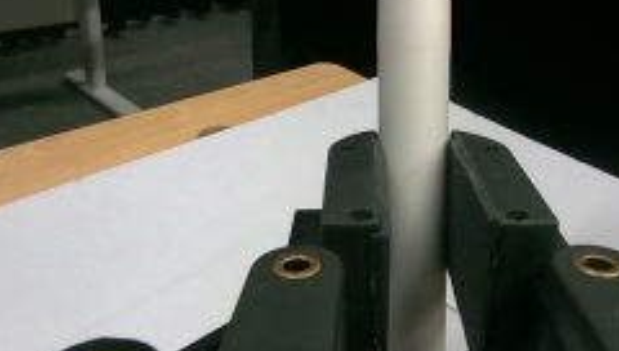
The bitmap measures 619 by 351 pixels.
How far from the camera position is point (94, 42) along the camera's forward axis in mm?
1893

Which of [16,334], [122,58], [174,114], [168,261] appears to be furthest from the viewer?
[122,58]

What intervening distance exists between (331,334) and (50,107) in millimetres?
2059

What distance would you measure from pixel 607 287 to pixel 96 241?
1.208 ft

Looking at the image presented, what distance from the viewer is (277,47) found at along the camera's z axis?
165.9 cm

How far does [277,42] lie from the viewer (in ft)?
5.421

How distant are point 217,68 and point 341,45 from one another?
103.5cm

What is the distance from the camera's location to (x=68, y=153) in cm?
50.3

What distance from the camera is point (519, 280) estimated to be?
0.240 ft

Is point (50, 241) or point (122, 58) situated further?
point (122, 58)

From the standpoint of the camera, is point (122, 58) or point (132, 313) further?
point (122, 58)

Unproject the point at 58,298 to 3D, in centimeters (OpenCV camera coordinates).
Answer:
(-14.5, 7.2, 34.1)

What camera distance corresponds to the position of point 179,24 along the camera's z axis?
2.719m

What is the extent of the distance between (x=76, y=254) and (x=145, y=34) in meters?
2.347

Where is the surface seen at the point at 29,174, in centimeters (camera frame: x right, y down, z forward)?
(-21.9, 0.0, 47.0)

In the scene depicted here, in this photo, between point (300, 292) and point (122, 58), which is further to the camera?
point (122, 58)

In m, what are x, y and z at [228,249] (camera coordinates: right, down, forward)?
(-0.055, 0.051, 0.392)

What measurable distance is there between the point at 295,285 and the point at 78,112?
1.998 metres

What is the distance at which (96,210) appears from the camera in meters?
0.413

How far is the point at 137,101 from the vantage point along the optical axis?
1983mm

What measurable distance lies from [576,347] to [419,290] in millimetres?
35

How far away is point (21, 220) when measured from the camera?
39.6 cm

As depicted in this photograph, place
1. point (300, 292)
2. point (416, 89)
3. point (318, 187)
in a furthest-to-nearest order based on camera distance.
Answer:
point (318, 187)
point (416, 89)
point (300, 292)
